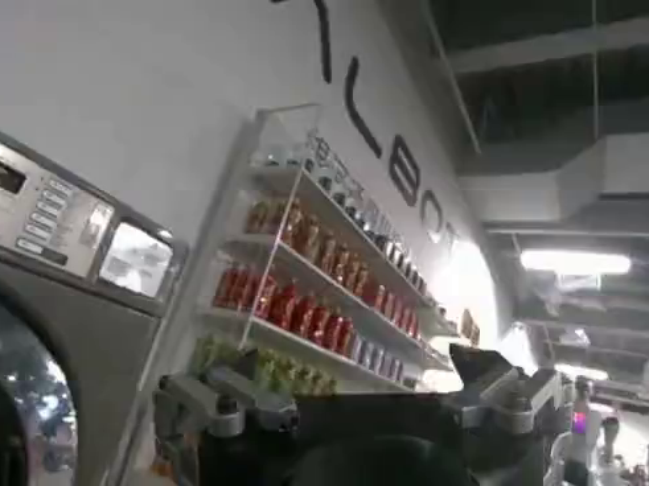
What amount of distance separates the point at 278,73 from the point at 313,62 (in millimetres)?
367

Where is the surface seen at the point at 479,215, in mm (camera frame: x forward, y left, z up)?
(5742, -2050, 355)

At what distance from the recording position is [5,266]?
20.18 inches

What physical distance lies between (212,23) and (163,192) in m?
0.818

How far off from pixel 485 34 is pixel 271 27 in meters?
2.425

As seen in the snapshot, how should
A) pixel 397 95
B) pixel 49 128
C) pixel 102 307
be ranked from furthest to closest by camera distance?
pixel 397 95 → pixel 49 128 → pixel 102 307

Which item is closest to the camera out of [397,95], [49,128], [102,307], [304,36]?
[102,307]

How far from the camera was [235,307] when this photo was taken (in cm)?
172.7

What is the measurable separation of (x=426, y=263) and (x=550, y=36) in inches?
86.14

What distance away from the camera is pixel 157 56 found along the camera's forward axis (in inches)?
68.73

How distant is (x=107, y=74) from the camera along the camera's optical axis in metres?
1.578

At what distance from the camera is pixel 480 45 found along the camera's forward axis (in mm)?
3863

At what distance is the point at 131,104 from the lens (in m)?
1.655

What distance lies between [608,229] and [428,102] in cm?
302.9

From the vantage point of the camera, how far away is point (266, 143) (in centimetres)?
207.5

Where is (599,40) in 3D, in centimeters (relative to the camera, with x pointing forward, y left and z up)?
(345.5, -221.3, 162.9)

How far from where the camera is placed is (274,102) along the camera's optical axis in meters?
2.333

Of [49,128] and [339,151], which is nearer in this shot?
[49,128]

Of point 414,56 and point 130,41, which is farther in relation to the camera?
point 414,56

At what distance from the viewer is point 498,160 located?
15.878 feet

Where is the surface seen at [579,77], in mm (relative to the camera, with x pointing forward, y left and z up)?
(4194, -2490, 1614)

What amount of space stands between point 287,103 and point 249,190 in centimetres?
68.8

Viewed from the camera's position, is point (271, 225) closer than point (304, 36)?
Yes
